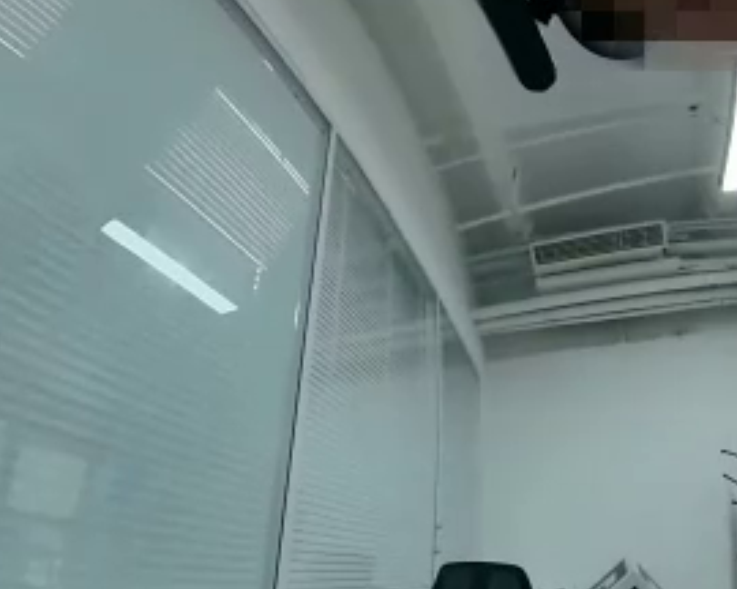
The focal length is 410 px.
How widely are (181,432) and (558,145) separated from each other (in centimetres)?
275.3

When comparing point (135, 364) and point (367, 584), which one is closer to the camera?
point (135, 364)

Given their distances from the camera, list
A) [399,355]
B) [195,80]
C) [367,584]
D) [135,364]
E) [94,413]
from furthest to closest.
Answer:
[399,355] > [367,584] > [195,80] > [135,364] > [94,413]

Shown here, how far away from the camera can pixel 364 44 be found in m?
2.099

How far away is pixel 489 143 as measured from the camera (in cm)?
257.1

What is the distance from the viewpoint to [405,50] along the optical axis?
2.301m

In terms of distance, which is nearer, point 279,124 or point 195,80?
point 195,80

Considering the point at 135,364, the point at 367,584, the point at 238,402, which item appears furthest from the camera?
the point at 367,584

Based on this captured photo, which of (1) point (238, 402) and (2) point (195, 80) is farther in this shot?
(2) point (195, 80)

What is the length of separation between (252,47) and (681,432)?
120.50 inches

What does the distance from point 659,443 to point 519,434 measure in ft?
3.066

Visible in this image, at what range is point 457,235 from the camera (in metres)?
3.008

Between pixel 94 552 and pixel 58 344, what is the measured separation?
0.284m

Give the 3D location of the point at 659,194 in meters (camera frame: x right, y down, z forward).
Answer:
(2.006, -0.781, 2.738)

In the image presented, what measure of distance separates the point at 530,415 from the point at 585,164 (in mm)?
1710

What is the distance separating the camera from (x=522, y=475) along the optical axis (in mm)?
2549

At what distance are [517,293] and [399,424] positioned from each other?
208.8 centimetres

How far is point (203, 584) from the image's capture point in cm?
51.9

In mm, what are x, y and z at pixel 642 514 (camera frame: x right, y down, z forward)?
(1771, 1231, 2136)

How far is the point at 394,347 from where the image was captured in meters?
1.496

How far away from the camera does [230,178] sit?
0.872 metres

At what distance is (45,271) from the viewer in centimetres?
45.2

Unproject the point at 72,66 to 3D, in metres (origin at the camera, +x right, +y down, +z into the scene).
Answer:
(-0.446, -0.401, 0.559)
